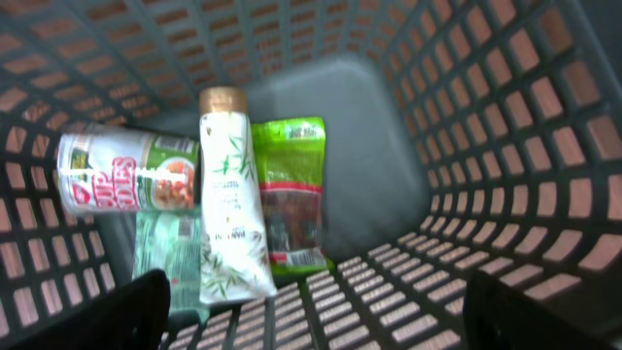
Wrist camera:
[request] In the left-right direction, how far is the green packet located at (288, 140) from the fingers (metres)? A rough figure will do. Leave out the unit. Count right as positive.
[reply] -0.03
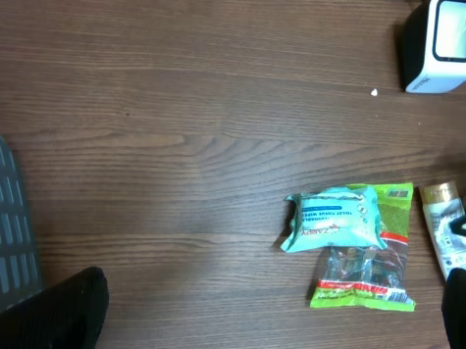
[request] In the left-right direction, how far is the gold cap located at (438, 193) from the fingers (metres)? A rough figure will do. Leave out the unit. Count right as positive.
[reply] 0.23
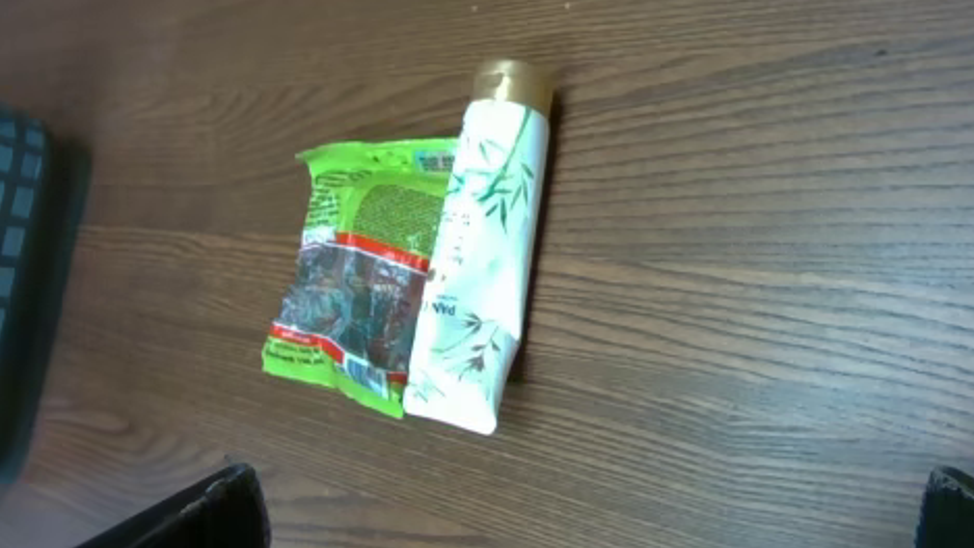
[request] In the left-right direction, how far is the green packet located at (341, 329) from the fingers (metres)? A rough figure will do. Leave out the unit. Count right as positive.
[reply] -0.16
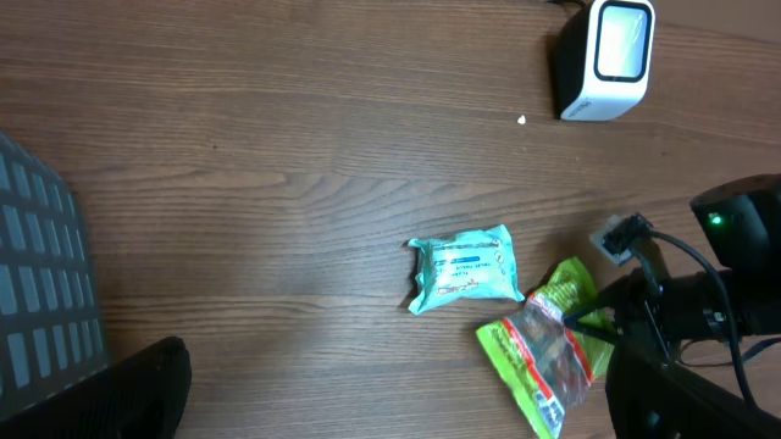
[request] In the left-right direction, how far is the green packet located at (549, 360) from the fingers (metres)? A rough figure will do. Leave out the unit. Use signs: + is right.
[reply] 0.17
